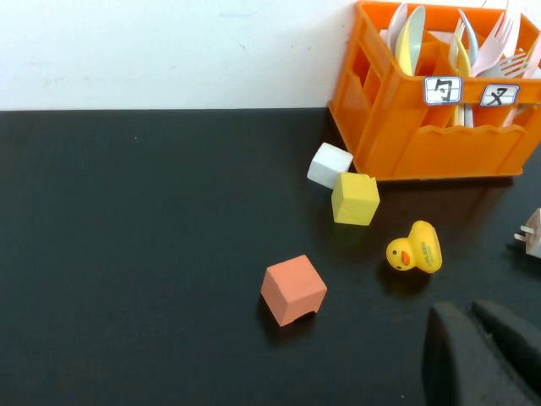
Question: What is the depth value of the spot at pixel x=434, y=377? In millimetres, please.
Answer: The depth is 106 mm.

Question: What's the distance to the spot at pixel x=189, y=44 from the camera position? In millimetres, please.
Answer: 561 mm or so.

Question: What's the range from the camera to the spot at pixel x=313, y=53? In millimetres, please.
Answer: I'd say 610 mm.

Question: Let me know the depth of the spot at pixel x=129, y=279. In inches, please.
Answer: Its depth is about 17.3 in.

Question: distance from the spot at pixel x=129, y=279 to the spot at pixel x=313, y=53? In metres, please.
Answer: About 0.345 m, straight-line.

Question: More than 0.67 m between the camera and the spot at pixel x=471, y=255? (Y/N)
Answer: N.

